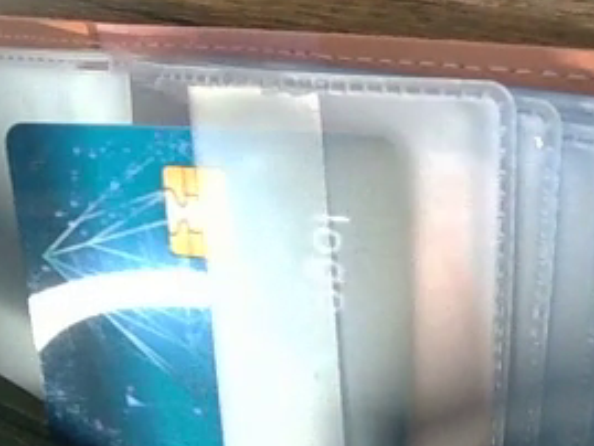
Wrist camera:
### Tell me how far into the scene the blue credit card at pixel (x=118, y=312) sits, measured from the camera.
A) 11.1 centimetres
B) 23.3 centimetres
A) 11.1 centimetres

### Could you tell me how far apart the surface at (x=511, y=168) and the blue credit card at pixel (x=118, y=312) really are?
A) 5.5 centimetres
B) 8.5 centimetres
A) 5.5 centimetres

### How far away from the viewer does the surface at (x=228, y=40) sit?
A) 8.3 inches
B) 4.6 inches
B) 4.6 inches

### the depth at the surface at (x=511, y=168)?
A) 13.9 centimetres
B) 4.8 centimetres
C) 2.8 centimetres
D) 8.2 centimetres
D) 8.2 centimetres

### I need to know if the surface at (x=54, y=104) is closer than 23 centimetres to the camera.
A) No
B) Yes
B) Yes

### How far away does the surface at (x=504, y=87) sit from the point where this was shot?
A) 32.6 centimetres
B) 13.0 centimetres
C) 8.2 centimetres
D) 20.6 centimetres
C) 8.2 centimetres

